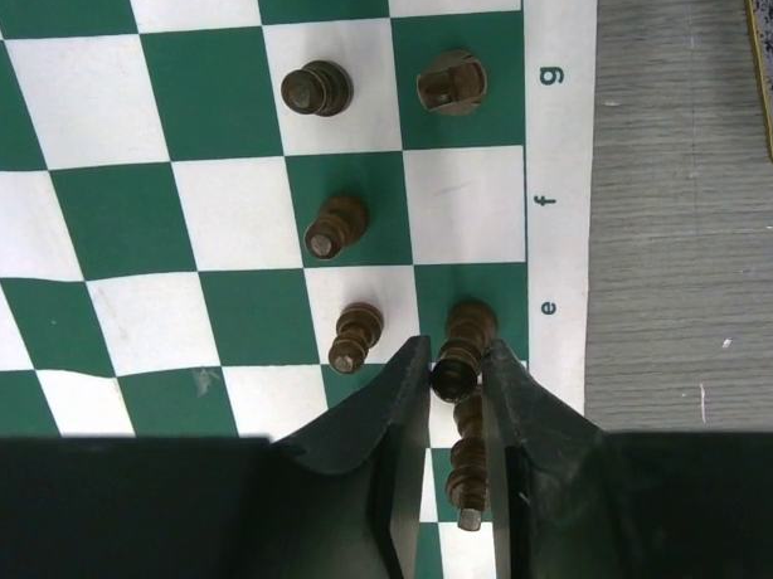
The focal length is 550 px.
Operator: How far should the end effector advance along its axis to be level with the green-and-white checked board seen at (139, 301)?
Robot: 3.5 cm.
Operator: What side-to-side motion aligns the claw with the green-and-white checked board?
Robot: Left 11.1 cm.
